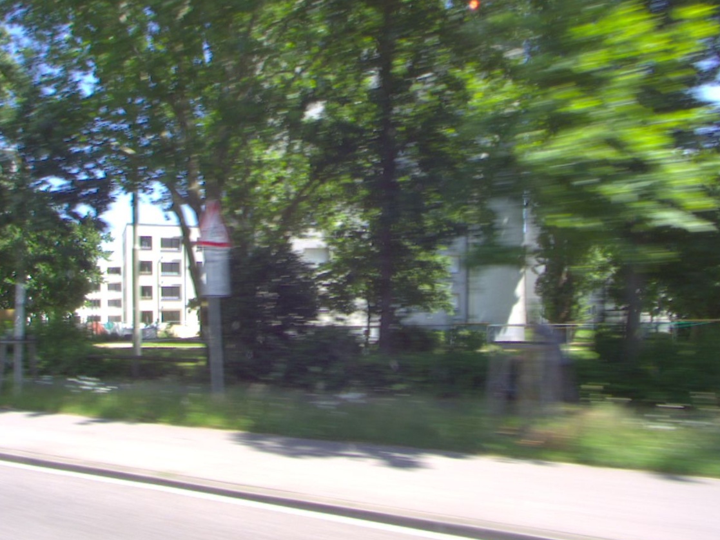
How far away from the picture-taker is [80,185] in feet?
39.9

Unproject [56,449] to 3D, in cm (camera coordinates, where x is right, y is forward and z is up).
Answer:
(-370, 727, -209)

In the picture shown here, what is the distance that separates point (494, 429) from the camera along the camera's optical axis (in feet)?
24.7

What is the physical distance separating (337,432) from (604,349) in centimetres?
647

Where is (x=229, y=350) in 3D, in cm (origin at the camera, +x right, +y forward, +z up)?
(-306, 1452, -182)

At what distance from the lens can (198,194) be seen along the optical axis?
56.9ft

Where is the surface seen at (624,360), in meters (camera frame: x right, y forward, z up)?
(4.76, 11.91, -1.61)

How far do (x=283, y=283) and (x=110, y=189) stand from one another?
4192 mm

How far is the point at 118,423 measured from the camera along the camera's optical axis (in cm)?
919

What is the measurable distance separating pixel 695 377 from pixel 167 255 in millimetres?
71148

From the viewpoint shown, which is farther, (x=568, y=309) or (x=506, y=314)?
(x=506, y=314)

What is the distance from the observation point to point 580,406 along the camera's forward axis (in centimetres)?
1003

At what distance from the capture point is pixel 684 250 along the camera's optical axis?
12.3m

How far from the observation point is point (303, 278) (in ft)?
51.9

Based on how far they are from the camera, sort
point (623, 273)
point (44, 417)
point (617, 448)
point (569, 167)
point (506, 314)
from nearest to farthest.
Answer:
point (617, 448) → point (569, 167) → point (44, 417) → point (623, 273) → point (506, 314)

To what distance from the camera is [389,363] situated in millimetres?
12660

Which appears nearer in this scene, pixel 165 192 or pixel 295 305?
pixel 295 305

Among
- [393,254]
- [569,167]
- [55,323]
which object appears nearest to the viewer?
[569,167]

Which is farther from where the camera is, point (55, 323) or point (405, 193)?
point (55, 323)

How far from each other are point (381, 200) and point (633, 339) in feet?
17.5

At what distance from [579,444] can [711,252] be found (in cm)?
539

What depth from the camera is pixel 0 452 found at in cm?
717

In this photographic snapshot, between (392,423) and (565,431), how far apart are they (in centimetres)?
221
